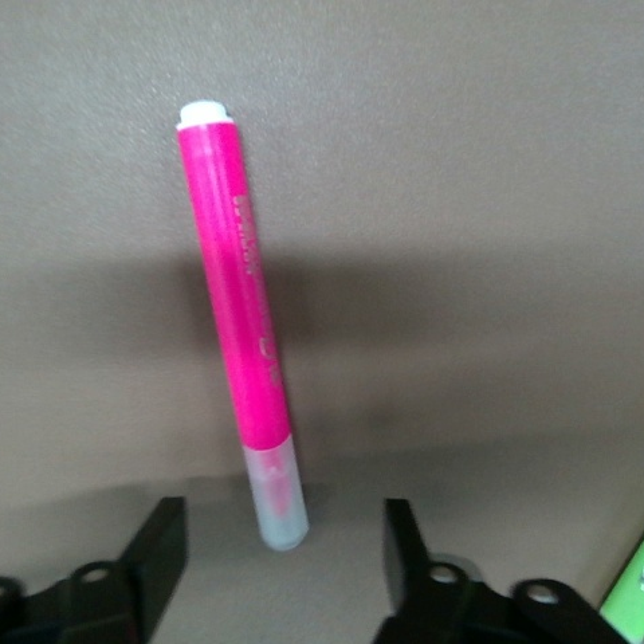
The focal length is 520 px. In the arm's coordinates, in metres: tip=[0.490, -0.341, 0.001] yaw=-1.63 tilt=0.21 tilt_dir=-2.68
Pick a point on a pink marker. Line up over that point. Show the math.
Pink marker: at (209, 144)
Spot straight below the gripper: (283, 513)
Error right in the image ≈ -0.015 m
Error up in the image ≈ 0.114 m
Image right, in the arm's axes = (cos(yaw), sin(yaw)) = (cos(-1.63), sin(-1.63)) = (-0.059, -0.998)
Image up, in the arm's axes = (-sin(yaw), cos(yaw)) = (0.998, -0.059)
Move = error right × image right + error up × image up = -0.015 × (-0.059, -0.998) + 0.114 × (0.998, -0.059) = (0.115, 0.008) m
Goal = tip + move = (0.490, -0.341) + (0.115, 0.008) = (0.605, -0.333) m
Length of the move = √(0.115² + 0.008²) = 0.115 m
Already lined up (within 0.02 m)? 0.115 ≥ 0.02, so no
